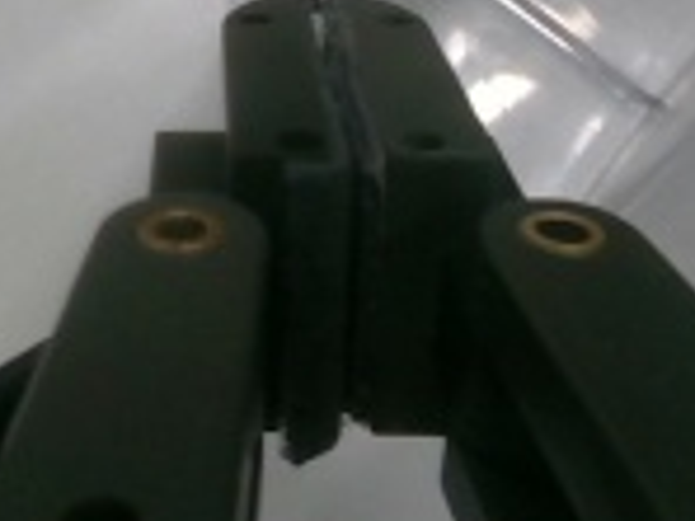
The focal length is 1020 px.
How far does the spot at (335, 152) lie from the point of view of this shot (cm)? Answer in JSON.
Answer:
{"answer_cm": 8.9}
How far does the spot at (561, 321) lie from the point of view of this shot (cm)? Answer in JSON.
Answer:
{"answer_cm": 7.3}
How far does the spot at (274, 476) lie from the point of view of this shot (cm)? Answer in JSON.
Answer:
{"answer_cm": 12.9}
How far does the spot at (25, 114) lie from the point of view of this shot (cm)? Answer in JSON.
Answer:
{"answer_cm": 14.3}
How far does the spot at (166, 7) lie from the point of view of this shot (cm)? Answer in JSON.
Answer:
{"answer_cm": 15.3}
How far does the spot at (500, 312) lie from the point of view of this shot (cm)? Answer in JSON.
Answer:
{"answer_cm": 7.8}
